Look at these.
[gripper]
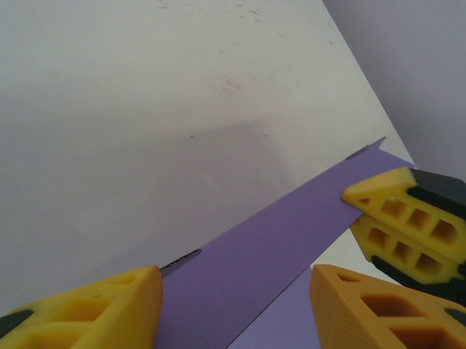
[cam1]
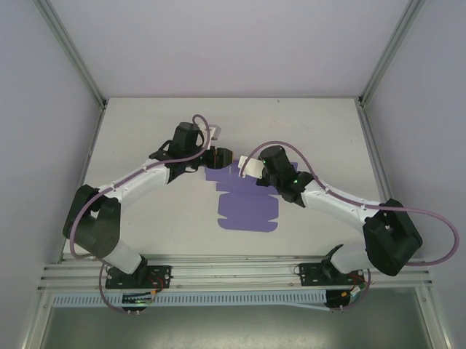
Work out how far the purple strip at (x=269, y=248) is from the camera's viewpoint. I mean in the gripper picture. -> 12.9 cm
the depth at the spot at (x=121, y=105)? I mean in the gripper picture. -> 26.3 cm
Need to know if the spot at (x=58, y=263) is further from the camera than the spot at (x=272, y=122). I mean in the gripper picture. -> No
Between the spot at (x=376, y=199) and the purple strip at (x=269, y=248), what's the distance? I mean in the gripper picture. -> 6.8 cm
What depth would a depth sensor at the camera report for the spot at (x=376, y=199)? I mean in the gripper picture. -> 15.2 cm
